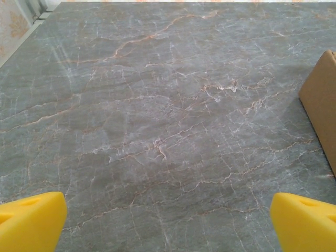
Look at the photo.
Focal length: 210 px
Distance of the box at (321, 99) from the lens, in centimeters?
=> ~18.2 cm.
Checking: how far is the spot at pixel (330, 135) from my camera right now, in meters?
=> ~0.170 m.
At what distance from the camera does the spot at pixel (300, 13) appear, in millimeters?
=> ~322 mm.
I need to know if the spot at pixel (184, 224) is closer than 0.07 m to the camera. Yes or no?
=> No.
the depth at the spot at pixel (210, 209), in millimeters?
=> ~156 mm.
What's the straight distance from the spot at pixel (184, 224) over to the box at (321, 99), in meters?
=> ~0.160 m.
